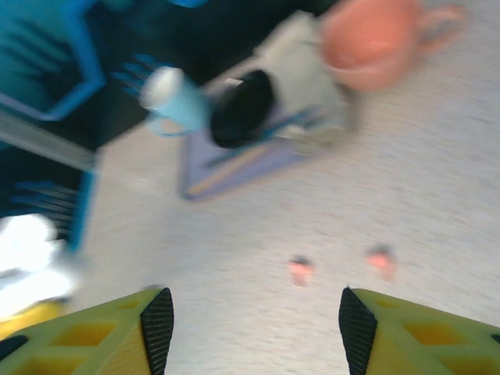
Prompt: To drag the charging case near 27,250 toward the middle of the image, which side of it do you hold, right or left?
Response: Right.

Prompt: If an object sitting exactly at the photo's centre swapped places with the charging case near 27,250, which way would the charging case near 27,250 move, right or left?
Response: Right.

